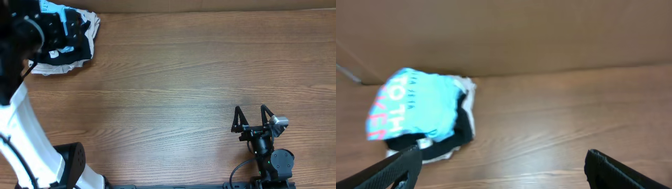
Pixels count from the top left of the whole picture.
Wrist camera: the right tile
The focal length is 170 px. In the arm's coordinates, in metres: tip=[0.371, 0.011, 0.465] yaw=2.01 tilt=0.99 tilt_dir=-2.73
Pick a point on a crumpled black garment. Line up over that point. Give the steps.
Crumpled black garment: pixel (462, 131)
Going straight down, the gripper lands at: (496, 187)
Offset right in the picture ~ -0.100 m
Offset up in the picture ~ 0.132 m
Picture right, in the arm's axes = (cos(yaw), sin(yaw)) = (cos(2.01), sin(2.01)) = (-0.425, 0.905)
Picture up, in the arm's axes = (-sin(yaw), cos(yaw)) = (-0.905, -0.425)
Move = offset right * picture right + offset up * picture up = -0.100 * (-0.425, 0.905) + 0.132 * (-0.905, -0.425) = (-0.077, -0.147) m
Goal = tip + move = (0.371, 0.011) + (-0.077, -0.147) = (0.294, -0.136) m
Distance to move = sqrt((-0.077)**2 + (-0.147)**2) = 0.166 m
Lined up before the move (within 0.02 m)? 0.166 >= 0.02, so no
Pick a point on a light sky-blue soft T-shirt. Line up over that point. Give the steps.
Light sky-blue soft T-shirt: pixel (420, 105)
Going straight down, the gripper lands at: (496, 187)
Offset right in the picture ~ -0.193 m
Offset up in the picture ~ 0.167 m
Picture right, in the arm's axes = (cos(yaw), sin(yaw)) = (cos(2.01), sin(2.01)) = (-0.425, 0.905)
Picture up, in the arm's axes = (-sin(yaw), cos(yaw)) = (-0.905, -0.425)
Move = offset right * picture right + offset up * picture up = -0.193 * (-0.425, 0.905) + 0.167 * (-0.905, -0.425) = (-0.069, -0.246) m
Goal = tip + move = (0.371, 0.011) + (-0.069, -0.246) = (0.302, -0.235) m
Distance to move = sqrt((-0.069)**2 + (-0.246)**2) = 0.255 m
Lined up before the move (within 0.02 m)? 0.255 >= 0.02, so no
